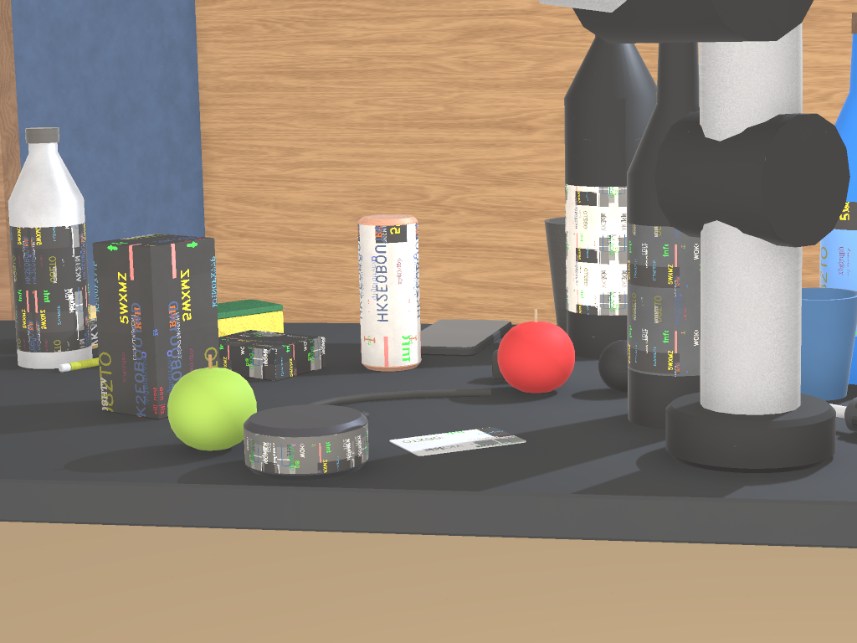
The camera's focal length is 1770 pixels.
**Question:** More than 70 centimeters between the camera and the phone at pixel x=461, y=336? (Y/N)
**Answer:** Y

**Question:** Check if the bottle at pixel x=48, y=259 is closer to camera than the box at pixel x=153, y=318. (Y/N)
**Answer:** N

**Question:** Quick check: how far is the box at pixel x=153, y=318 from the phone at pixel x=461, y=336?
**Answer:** 40 centimeters

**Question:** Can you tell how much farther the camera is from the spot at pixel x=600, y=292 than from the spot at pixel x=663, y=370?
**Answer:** 28 centimeters

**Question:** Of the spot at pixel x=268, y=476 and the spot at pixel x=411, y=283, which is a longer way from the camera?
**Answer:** The spot at pixel x=411, y=283

